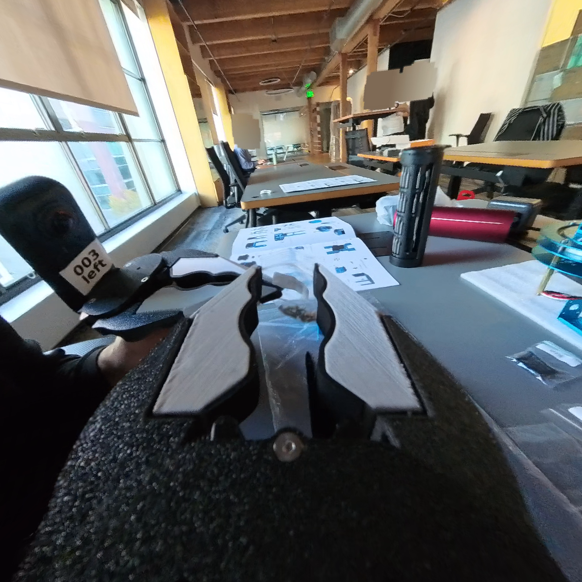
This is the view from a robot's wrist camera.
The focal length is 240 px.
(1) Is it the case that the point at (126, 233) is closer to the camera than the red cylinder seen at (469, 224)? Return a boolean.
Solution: False
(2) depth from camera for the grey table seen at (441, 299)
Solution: About 13.3 inches
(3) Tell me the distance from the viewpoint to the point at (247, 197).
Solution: About 44.0 inches
